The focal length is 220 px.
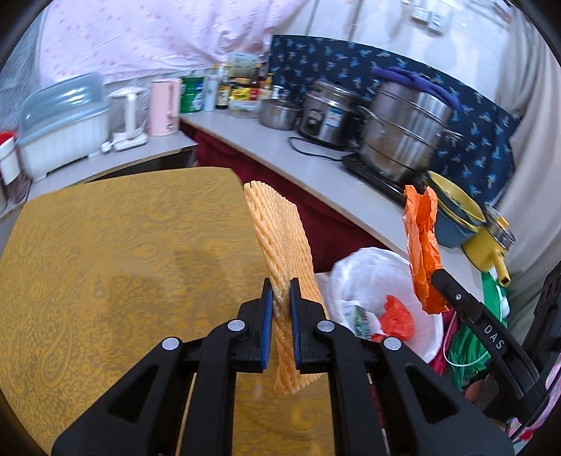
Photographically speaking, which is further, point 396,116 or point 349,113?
point 349,113

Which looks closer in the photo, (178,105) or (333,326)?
(333,326)

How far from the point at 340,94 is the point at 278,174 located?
41.0 centimetres

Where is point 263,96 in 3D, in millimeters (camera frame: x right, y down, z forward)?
(-100, -709, 1016)

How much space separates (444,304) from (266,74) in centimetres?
127.6

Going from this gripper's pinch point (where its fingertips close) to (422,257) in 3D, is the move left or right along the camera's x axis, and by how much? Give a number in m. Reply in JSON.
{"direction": "right", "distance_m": 0.133}

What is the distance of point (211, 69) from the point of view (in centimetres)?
90.8

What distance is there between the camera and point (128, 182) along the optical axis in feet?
1.43

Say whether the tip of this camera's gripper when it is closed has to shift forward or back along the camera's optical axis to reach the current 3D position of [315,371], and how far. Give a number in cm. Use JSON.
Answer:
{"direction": "back", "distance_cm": 6.7}

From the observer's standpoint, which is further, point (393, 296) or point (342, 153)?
point (342, 153)

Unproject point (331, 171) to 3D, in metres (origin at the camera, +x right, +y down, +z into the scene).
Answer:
(0.155, -0.176, 0.647)

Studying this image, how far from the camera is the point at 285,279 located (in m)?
0.12

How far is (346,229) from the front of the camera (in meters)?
0.60

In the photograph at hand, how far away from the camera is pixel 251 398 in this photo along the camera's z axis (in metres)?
0.20

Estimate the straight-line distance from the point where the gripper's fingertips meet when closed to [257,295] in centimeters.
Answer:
19.6

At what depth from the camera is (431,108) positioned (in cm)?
42.0

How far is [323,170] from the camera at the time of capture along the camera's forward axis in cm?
63.8

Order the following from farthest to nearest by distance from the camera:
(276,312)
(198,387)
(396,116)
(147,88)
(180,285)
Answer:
(147,88)
(396,116)
(180,285)
(276,312)
(198,387)

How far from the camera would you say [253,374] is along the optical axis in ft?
0.73

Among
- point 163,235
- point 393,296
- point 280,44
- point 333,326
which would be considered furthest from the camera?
point 280,44

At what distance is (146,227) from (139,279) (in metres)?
0.12

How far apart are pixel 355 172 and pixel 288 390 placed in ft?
2.18

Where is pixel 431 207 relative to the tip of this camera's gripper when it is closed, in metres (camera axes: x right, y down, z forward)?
(0.153, -0.055, 0.051)

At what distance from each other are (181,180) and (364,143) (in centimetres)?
55.6

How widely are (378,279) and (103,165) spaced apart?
87.2cm

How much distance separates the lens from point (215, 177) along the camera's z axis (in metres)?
0.53

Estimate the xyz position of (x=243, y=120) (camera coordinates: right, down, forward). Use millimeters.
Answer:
(-169, -479, 876)
